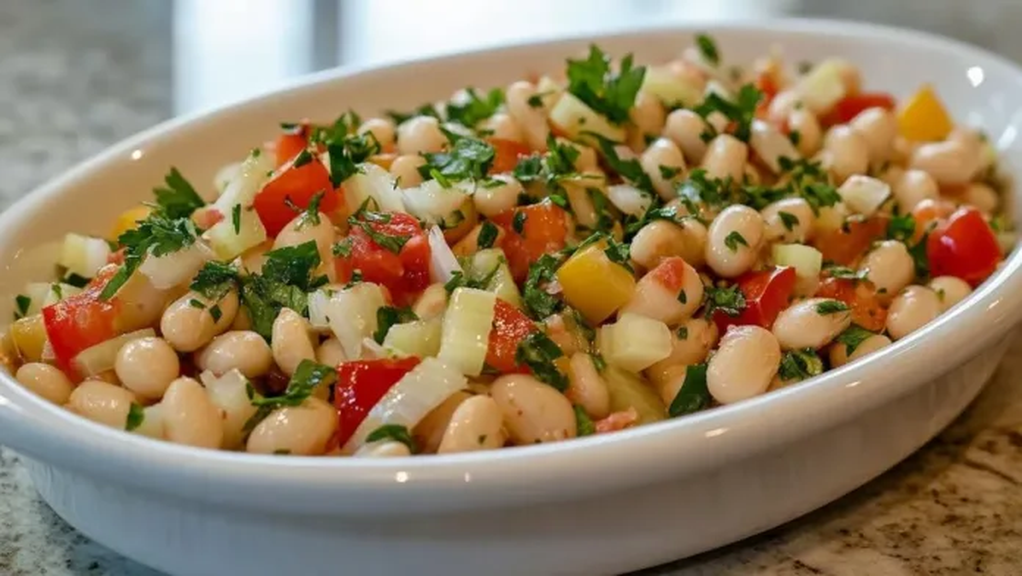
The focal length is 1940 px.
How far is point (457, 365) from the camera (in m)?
0.304
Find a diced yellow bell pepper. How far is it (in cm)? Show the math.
Pixel: (595, 282)
Endpoints: (569, 259), (620, 306)
Span in pixels = √((620 - 569)² + (306 - 259)²) = 69 px
True span ≈ 1.2 cm
Distance = focal length · true span / span in pixels = 1940 · 1.2 / 69 = 33.7 cm
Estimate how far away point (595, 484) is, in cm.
27.2
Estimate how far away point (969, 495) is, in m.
0.330
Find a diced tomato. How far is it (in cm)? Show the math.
Pixel: (81, 319)
Endpoints: (56, 357), (116, 266)
Span in pixels = √((116 - 56)² + (357 - 266)²) = 109 px
True span ≈ 1.8 cm
Distance = focal length · true span / span in pixels = 1940 · 1.8 / 109 = 32.0 cm
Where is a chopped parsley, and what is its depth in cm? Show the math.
Pixel: (292, 391)
Endpoints: (244, 426), (332, 368)
Span in pixels = √((332 - 244)² + (426 - 368)²) = 105 px
True span ≈ 1.7 cm
Distance = focal length · true span / span in pixels = 1940 · 1.7 / 105 = 31.4 cm
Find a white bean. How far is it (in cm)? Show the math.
Pixel: (295, 429)
Endpoints: (247, 444), (336, 418)
Span in pixels = √((336 - 247)² + (444 - 418)²) = 93 px
True span ≈ 1.4 cm
Distance = focal length · true span / span in pixels = 1940 · 1.4 / 93 = 29.2 cm
